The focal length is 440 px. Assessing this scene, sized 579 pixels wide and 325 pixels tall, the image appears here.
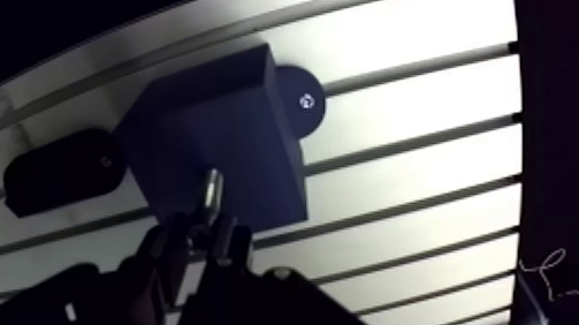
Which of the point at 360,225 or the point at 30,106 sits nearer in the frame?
the point at 30,106

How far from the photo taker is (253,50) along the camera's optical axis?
0.785ft

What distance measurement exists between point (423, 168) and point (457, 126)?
0.123 ft

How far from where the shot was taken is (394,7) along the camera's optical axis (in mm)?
234

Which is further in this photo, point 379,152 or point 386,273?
point 386,273

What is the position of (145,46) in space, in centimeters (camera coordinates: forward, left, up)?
(24.1, 8.3, 6.8)

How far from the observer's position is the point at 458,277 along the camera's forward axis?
0.34 m

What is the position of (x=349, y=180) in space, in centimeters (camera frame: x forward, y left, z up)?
(29.1, -4.0, -1.2)

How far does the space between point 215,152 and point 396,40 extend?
12.4 cm

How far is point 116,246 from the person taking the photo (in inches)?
12.38

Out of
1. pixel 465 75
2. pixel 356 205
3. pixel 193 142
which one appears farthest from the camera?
pixel 356 205

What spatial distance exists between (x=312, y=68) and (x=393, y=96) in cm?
5.2

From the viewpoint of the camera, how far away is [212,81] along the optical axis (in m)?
0.21

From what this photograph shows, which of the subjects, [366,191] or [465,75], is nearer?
[465,75]

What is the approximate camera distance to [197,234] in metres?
0.17

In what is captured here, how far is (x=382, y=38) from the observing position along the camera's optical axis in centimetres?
24.3

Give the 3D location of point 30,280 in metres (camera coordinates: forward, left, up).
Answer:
(0.336, 0.233, -0.103)

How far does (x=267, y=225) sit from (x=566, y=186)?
1.67 m

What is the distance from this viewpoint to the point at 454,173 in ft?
0.95

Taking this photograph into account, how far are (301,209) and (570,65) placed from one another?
1436mm

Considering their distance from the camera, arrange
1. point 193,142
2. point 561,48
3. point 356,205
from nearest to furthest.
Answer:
point 193,142, point 356,205, point 561,48

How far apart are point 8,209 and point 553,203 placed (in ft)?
5.79

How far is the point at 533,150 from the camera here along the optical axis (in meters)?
1.40
